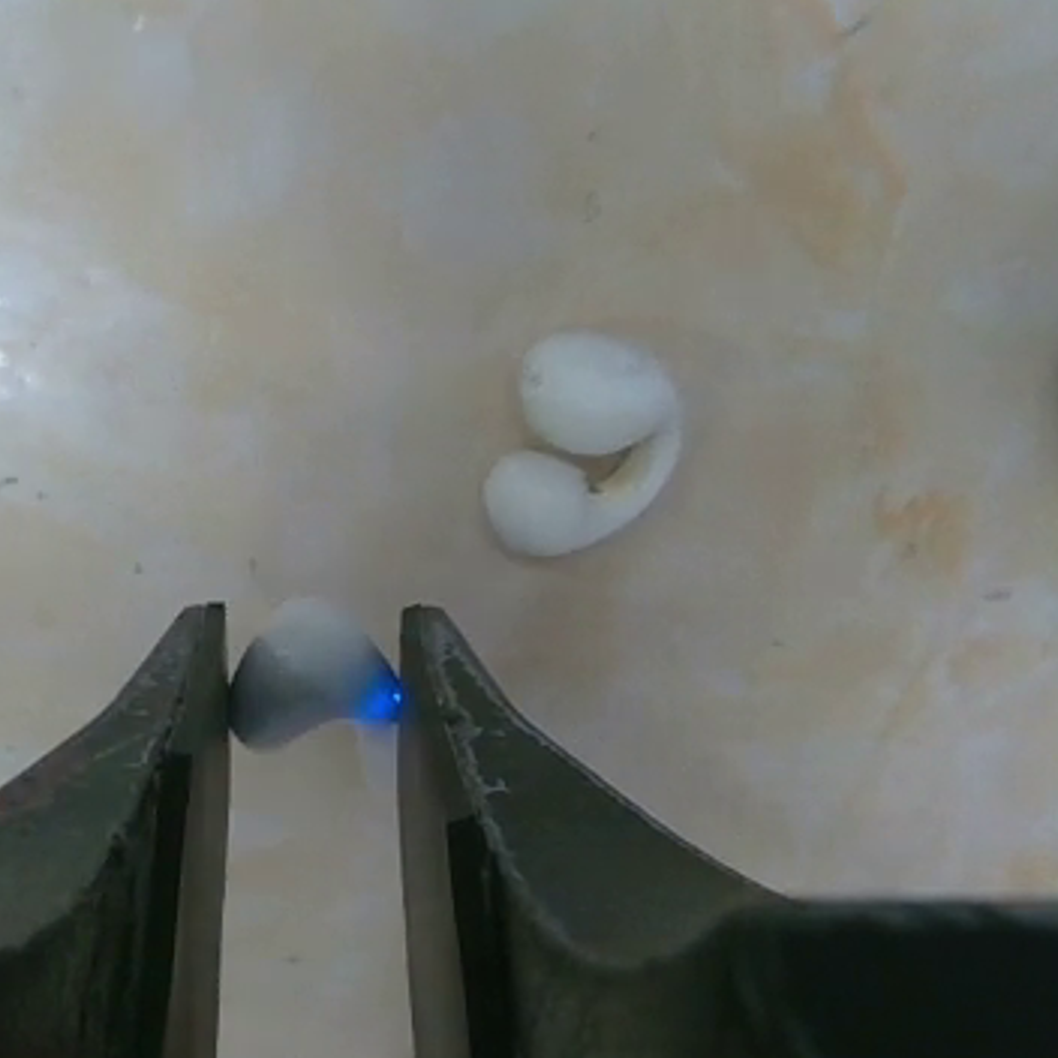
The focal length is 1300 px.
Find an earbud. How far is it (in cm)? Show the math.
Location: (290, 686)
Endpoints: (295, 601), (319, 725)
Apparent size = √((319 - 295)² + (725 - 601)²) = 126 px
Actual size ≈ 1.6 cm
Depth = focal length · actual size / apparent size = 1300 · 1.6 / 126 = 16.5 cm
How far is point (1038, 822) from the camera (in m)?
0.186
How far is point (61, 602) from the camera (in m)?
0.167
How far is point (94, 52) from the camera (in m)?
0.145
